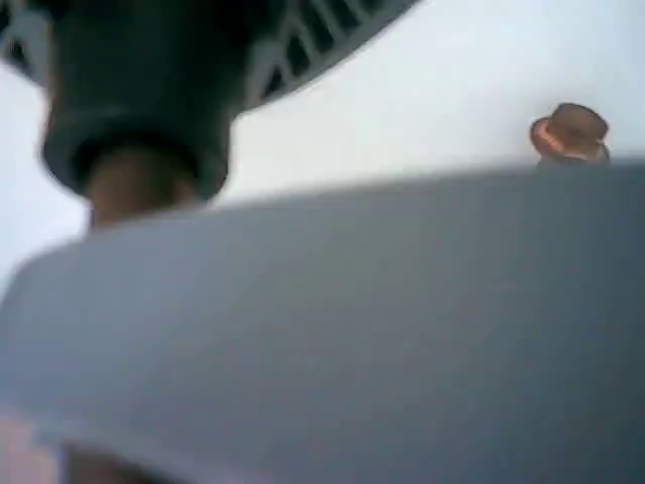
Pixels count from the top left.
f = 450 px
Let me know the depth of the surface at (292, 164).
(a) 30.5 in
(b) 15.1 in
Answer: b
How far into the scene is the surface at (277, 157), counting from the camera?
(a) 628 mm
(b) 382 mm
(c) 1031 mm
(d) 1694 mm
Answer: b
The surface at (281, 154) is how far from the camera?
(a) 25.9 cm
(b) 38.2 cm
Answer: b
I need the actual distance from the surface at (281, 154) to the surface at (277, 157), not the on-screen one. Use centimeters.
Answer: 0.4 cm
